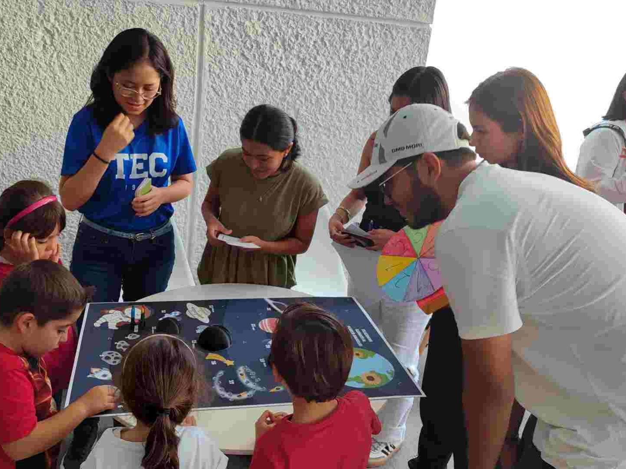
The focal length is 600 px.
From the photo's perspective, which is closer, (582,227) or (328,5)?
(582,227)

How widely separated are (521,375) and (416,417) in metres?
1.68

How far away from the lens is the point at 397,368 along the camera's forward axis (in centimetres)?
158

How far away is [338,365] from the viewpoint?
1.31 m

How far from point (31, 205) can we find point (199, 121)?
5.18 feet

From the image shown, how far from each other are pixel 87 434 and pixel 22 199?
3.24ft

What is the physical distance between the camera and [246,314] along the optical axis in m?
1.90

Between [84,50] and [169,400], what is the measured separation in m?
2.29

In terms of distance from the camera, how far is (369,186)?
5.83 feet

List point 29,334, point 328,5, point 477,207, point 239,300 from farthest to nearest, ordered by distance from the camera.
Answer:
point 328,5, point 239,300, point 29,334, point 477,207

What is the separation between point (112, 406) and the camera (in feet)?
4.36

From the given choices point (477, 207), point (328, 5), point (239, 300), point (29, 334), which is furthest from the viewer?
point (328, 5)

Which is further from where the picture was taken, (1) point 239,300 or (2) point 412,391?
(1) point 239,300

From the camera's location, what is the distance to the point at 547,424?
1.31 m

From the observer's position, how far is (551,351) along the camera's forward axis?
121 cm

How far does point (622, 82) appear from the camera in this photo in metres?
2.91

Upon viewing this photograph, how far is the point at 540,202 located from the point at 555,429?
0.49 metres

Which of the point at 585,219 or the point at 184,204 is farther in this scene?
the point at 184,204

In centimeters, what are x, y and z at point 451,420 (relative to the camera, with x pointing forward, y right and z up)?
(180, 41, -55)

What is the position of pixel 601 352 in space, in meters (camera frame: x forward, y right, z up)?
(1.16, 0.54, -0.22)

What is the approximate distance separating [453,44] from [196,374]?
10.2 ft

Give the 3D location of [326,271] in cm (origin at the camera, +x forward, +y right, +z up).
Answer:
(301, 6, -19)

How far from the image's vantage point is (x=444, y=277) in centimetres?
114
